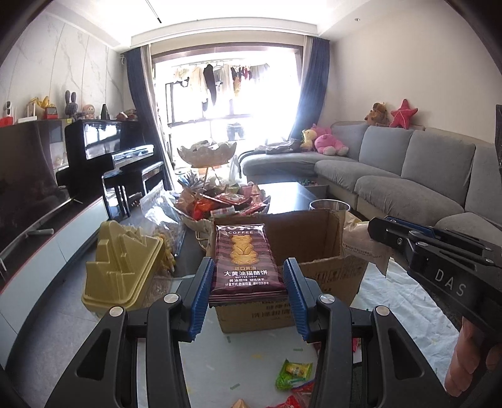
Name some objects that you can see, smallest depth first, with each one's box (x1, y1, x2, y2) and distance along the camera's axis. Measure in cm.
- yellow plastic container: [82, 221, 165, 315], 26.5 cm
- cardboard box: [206, 210, 368, 333], 37.9 cm
- red candy wrapper: [239, 202, 266, 215], 50.7 cm
- snack bowl: [178, 142, 237, 168], 52.6 cm
- clear plastic bag: [140, 182, 185, 257], 52.7 cm
- red candy wrapper: [215, 193, 250, 206], 56.9 cm
- clear plastic bag: [228, 155, 243, 185], 82.7 cm
- pink plush toy: [314, 134, 349, 156], 212.1 cm

